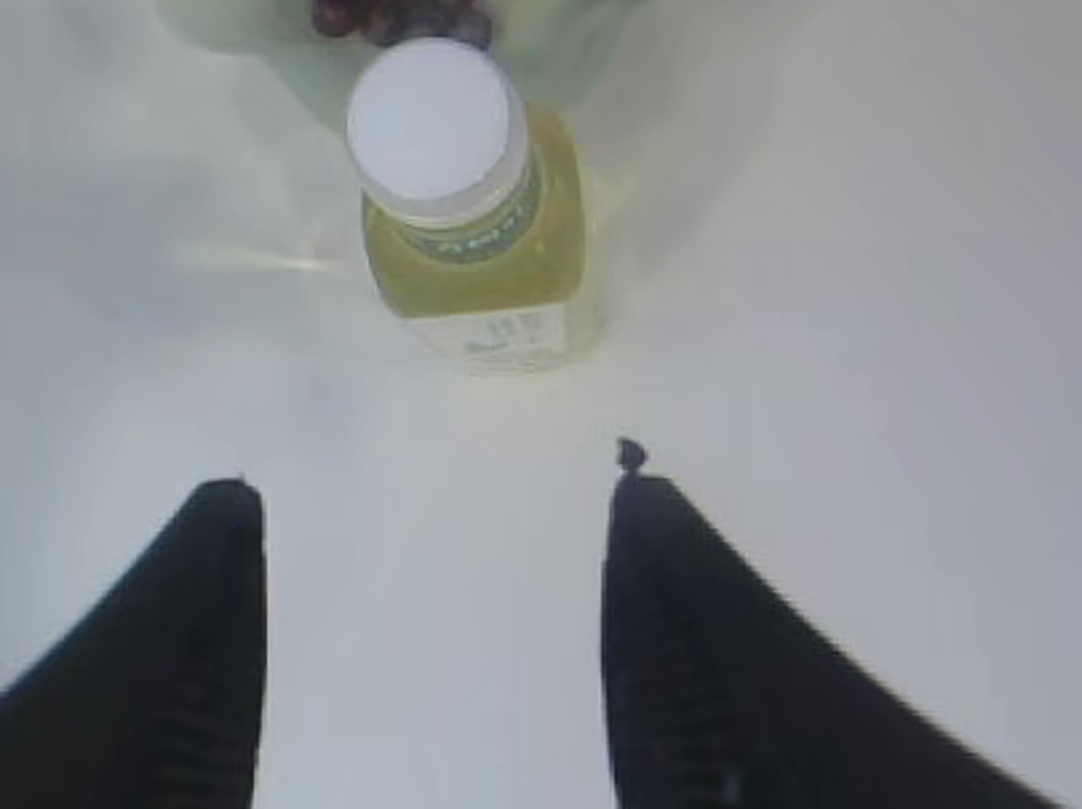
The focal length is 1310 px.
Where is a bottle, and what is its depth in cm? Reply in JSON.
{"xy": [468, 172], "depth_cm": 28.5}
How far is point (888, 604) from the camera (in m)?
0.437
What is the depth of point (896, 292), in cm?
46.0
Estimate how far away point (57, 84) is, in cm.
53.9
